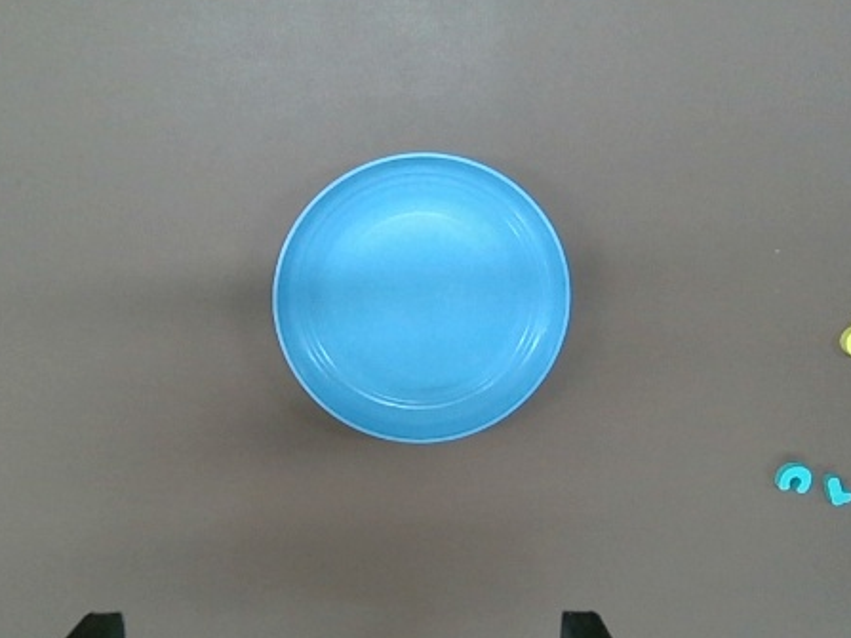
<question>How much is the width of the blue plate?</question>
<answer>about 196 mm</answer>
